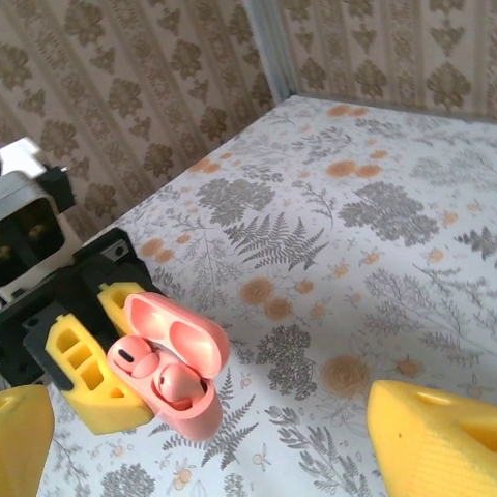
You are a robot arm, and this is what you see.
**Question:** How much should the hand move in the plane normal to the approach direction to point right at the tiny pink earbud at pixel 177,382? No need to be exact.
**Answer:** 1 cm left, then 4 cm down

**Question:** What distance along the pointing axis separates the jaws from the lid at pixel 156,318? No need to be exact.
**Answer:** ~8 cm

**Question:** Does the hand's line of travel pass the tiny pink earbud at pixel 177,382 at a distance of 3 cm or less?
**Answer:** no

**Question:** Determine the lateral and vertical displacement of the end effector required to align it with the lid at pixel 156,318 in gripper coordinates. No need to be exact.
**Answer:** 2 cm left, then 3 cm down

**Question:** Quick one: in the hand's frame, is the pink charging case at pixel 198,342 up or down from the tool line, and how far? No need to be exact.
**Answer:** 3 cm down

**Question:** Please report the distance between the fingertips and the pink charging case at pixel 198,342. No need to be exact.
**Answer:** ~7 cm

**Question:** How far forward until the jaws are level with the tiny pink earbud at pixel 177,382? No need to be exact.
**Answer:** ~5 cm

